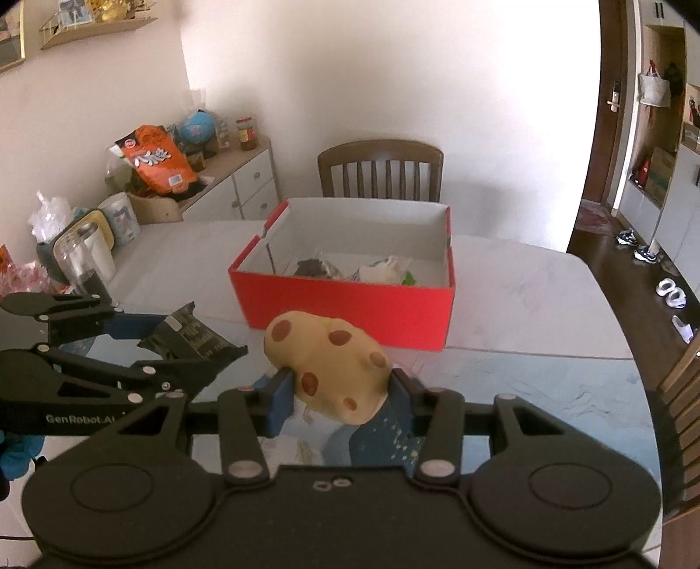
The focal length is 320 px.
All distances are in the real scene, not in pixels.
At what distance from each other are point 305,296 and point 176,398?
306 mm

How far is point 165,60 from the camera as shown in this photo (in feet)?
2.90

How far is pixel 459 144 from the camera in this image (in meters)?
1.04

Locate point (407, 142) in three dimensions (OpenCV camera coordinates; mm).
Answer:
(230, -552, 1046)

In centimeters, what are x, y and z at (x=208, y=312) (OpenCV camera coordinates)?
(-22.1, 2.3, 50.2)

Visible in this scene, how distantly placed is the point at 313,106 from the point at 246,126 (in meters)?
0.27

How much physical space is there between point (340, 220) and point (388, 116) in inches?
29.11

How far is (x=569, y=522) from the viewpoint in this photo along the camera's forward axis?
0.113 ft

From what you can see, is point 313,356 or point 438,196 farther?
point 438,196

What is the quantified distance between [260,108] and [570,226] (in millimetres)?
1356

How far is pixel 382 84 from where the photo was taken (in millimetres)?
959

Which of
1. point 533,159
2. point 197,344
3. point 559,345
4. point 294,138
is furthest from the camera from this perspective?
point 294,138

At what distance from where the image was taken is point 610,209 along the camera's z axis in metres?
2.13

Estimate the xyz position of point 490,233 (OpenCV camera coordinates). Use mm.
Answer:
(612, -271, 1240)

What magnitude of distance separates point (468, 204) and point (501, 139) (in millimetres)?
301

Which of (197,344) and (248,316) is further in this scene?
(248,316)

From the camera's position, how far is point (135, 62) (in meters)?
0.75

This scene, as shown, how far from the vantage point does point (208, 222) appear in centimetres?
75.4

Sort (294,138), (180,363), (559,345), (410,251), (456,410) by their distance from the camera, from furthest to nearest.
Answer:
(294,138)
(410,251)
(559,345)
(180,363)
(456,410)

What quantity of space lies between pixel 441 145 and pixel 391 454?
1.09m

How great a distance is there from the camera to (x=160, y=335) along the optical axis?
19.2 cm

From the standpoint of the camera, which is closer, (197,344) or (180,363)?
(180,363)

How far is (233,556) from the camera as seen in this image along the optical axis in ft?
0.11
